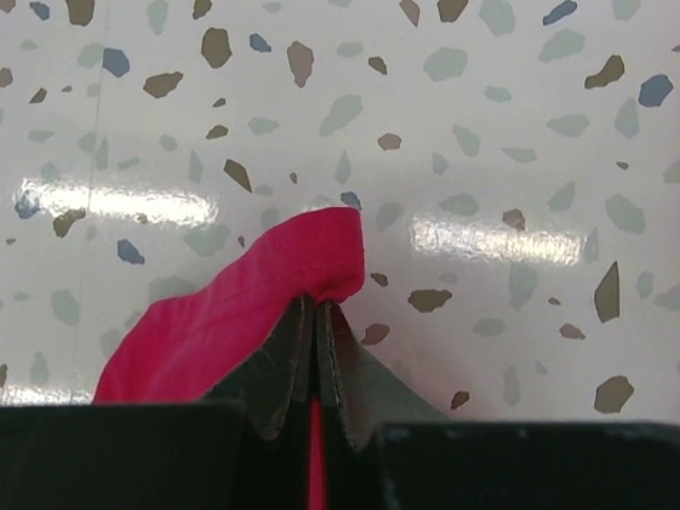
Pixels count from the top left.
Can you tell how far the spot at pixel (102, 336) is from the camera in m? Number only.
0.269
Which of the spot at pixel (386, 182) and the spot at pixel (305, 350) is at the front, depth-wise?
spot at pixel (305, 350)
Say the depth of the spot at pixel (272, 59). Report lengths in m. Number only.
0.258
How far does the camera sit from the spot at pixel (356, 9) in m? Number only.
0.255
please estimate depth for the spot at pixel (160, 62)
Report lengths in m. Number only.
0.261
